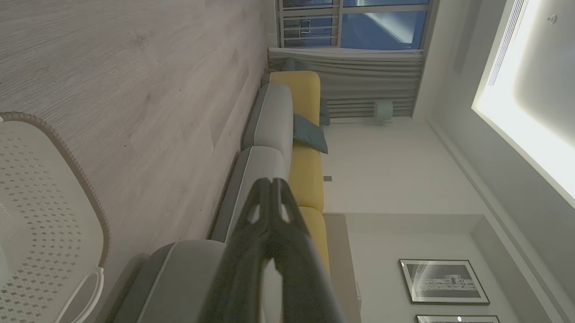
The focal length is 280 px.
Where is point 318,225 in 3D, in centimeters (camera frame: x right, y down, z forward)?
(24.3, 51.4, 229.8)

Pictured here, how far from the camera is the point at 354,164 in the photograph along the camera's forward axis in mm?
3508

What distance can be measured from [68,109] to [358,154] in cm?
339.3

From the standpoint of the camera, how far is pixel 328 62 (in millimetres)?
3944

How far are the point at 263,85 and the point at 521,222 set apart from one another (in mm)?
2965

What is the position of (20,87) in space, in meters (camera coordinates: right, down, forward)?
(-0.480, -0.133, 0.467)

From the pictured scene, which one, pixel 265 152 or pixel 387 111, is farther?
pixel 387 111

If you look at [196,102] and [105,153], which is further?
[196,102]

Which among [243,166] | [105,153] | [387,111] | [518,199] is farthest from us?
[387,111]

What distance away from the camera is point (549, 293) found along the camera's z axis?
7.308ft

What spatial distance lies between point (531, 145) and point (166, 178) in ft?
11.295

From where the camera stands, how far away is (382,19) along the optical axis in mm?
3931

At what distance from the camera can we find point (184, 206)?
1173 millimetres

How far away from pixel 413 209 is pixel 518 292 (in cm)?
104.9

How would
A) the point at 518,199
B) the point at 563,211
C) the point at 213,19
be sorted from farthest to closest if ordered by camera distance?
the point at 518,199 > the point at 563,211 > the point at 213,19

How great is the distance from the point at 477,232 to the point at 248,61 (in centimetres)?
282.7

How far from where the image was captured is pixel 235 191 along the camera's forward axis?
1670 mm

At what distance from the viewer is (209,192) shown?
1466mm

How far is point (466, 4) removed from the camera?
11.556ft

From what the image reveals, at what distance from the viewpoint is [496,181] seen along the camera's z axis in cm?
315.4

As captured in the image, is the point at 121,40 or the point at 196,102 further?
the point at 196,102

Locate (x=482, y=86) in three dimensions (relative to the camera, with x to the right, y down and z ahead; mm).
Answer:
(2332, -902, 3363)

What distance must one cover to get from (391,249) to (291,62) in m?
2.588
